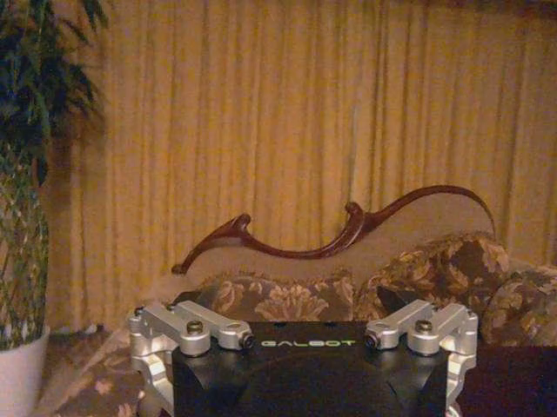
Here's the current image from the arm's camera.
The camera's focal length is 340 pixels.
Tell me how far into the scene the point at (x=284, y=113) sits, measured from the camera.
1: 23 cm 2: 103 cm 3: 49 cm 4: 219 cm
4: 219 cm
Which one is more distant from the lens: the point at (x=459, y=228) or the point at (x=311, y=85)?
1: the point at (x=311, y=85) 2: the point at (x=459, y=228)
1: the point at (x=311, y=85)
need distance the point at (x=482, y=32) to the point at (x=64, y=182)
1: 170 cm 2: 289 cm 3: 100 cm
2: 289 cm
Please tell me the depth of the point at (x=436, y=263) as seen from the camera.
1: 154 cm 2: 20 cm 3: 39 cm 4: 78 cm
1: 154 cm
Could you estimate how far the point at (x=482, y=32) is from the camera?
1: 164 cm 2: 231 cm
2: 231 cm
